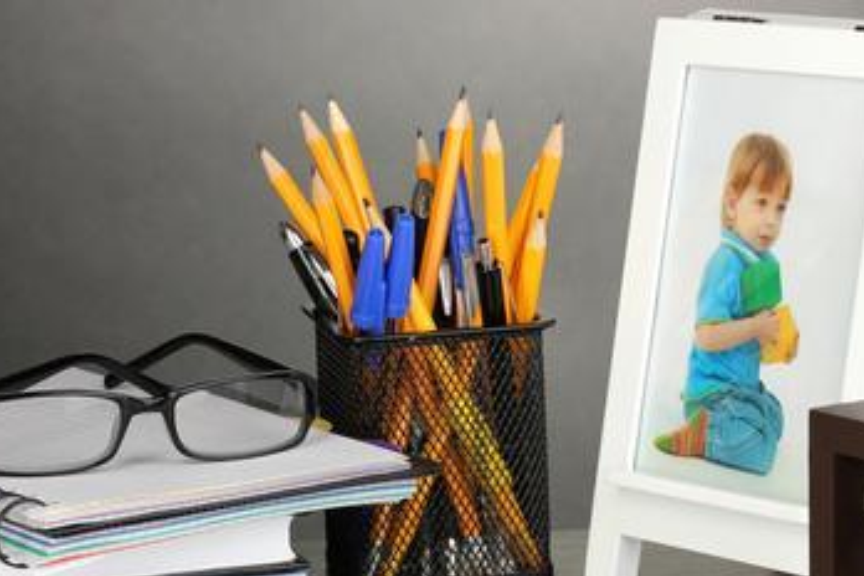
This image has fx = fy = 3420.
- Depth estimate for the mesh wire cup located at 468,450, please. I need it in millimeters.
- 1240 millimeters
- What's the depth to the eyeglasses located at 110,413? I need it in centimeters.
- 123.7 centimeters
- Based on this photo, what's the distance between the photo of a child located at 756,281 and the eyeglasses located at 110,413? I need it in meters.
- 0.239 meters
